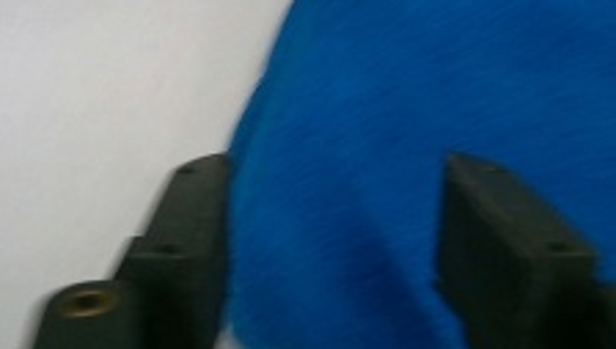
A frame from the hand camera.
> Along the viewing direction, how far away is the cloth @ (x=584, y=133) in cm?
16.1 cm
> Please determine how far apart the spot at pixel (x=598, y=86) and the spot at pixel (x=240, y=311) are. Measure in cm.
12.0 cm
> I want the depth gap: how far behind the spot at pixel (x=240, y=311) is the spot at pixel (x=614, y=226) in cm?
2.6 cm
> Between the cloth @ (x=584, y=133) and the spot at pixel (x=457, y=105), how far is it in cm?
3.4 cm
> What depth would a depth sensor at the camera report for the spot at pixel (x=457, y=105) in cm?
16.5 cm
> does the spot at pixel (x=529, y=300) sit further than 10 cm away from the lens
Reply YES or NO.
NO
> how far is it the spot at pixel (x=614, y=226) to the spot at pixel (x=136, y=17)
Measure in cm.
14.3 cm
